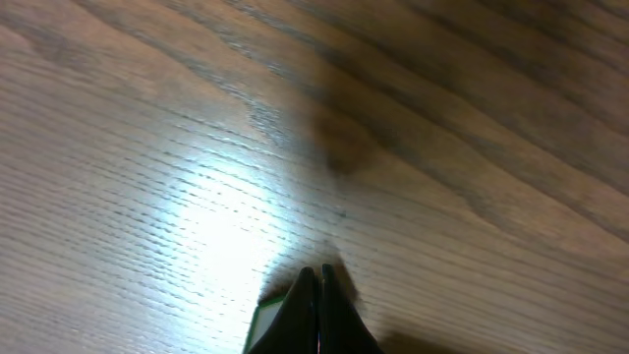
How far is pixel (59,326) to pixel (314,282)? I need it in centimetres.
Just about 14.5 cm.
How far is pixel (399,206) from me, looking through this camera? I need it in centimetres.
Around 12.9 cm.
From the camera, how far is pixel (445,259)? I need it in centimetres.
13.5 cm, roughly.
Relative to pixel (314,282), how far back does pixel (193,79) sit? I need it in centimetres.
Close to 3.5 cm.
